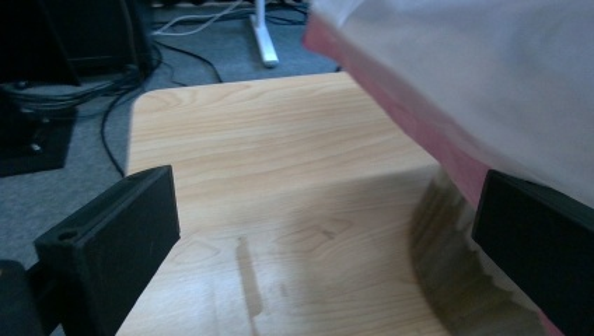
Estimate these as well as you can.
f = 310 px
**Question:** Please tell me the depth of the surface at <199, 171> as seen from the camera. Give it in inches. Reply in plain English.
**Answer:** The estimated depth of the surface at <199, 171> from the camera is 10 inches.

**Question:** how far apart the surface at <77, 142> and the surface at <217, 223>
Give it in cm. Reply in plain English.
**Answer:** Taking depth into account, the surface at <77, 142> and the surface at <217, 223> are 111 centimetres apart.

